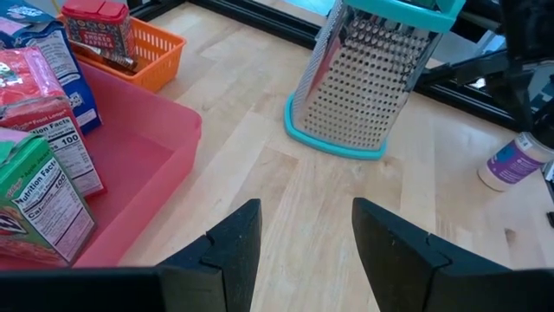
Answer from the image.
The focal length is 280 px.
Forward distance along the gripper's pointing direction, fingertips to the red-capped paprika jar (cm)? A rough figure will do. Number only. 26
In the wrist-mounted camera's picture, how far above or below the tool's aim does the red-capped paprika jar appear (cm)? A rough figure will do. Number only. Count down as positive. -10
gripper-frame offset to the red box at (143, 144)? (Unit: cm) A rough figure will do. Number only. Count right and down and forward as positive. -17, 4, 21
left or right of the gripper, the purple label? right
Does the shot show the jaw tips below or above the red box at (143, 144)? below
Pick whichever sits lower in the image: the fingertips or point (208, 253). point (208, 253)
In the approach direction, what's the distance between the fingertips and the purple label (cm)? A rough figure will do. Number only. 25
